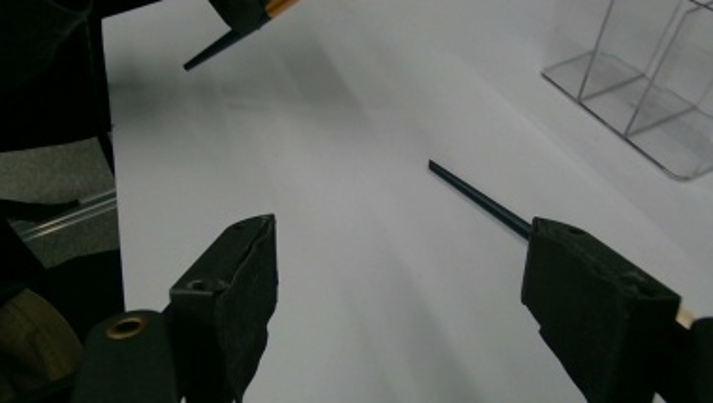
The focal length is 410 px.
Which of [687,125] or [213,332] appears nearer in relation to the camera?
[213,332]

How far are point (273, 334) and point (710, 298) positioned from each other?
0.689 ft

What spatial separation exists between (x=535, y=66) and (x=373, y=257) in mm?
202

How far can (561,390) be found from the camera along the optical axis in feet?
0.565

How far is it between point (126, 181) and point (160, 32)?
207mm

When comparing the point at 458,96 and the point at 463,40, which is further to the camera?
the point at 463,40

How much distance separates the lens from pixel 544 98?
11.34 inches

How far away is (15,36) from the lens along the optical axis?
26.8cm

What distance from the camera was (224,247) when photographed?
83 mm

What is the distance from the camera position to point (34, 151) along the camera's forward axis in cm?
138.6

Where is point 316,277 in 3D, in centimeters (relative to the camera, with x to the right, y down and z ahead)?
(-2.2, 4.2, 22.5)

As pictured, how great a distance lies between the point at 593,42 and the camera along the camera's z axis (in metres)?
0.246

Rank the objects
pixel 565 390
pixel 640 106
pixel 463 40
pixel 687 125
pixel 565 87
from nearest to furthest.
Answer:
pixel 565 390 < pixel 687 125 < pixel 640 106 < pixel 565 87 < pixel 463 40

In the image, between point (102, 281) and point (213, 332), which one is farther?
point (102, 281)

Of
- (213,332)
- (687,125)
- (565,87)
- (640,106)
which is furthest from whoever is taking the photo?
(565,87)

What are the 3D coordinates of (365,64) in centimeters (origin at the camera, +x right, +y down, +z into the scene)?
(0.8, -11.4, 34.4)

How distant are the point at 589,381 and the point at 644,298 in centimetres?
2.1

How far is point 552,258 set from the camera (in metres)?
0.088

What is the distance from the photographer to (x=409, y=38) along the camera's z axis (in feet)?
1.183

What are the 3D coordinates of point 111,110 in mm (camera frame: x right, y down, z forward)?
(-207, -77, 348)

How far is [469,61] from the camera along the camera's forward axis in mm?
327

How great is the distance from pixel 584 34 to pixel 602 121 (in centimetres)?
5.7
